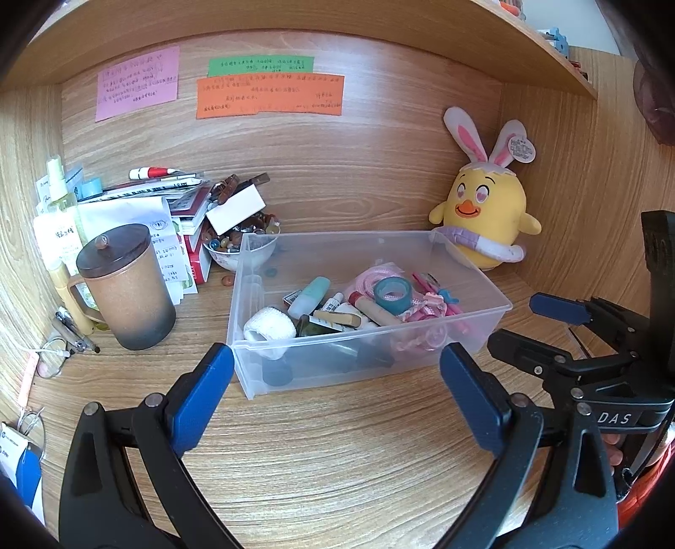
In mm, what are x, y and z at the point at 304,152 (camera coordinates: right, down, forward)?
(-49, -177, 350)

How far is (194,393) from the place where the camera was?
7.3cm

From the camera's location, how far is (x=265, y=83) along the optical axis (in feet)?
0.900

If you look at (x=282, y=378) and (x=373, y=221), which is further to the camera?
(x=373, y=221)

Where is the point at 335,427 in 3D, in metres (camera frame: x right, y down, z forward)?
(-0.002, 0.126, 0.187)

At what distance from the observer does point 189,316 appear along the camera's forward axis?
27.2 centimetres

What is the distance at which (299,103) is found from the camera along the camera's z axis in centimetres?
30.5

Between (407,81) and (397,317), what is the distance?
354mm

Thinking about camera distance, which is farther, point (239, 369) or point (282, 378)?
point (282, 378)

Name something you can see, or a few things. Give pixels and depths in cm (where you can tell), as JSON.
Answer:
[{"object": "green note", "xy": [260, 65], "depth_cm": 25.5}, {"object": "plush chick", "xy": [484, 207], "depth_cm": 33.4}, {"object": "pink note", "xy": [138, 82]}, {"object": "clear bin", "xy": [484, 291]}, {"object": "orange note", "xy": [270, 96], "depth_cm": 28.8}]

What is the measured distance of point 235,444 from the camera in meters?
0.163

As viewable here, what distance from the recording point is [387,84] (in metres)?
0.313

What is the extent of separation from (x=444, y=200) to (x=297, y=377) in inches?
16.61

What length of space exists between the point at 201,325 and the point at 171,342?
0.042 meters

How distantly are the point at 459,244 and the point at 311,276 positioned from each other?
0.746 feet

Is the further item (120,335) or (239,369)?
(120,335)

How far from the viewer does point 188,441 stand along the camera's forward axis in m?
0.062

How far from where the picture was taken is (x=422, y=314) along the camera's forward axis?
0.819ft
